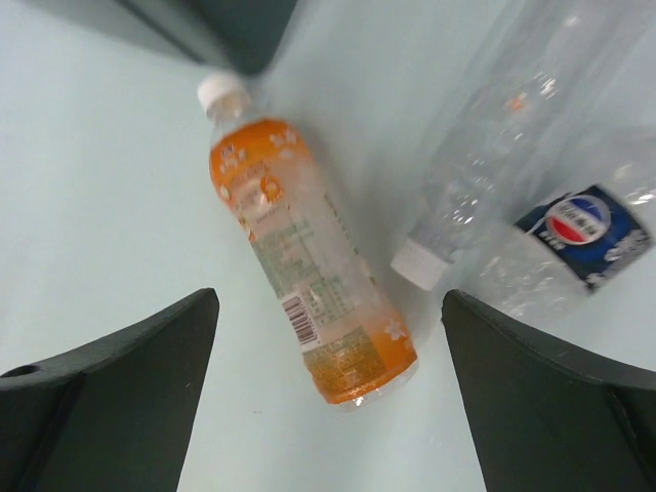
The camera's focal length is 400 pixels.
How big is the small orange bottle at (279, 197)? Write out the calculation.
Physical size ≈ 21.1 cm
Edges: (217, 74), (379, 392)
Apparent size = √((379 − 217)² + (392 − 74)²) = 357 px
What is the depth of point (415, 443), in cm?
26.9
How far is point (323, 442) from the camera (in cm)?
28.1
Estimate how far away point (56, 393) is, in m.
0.062
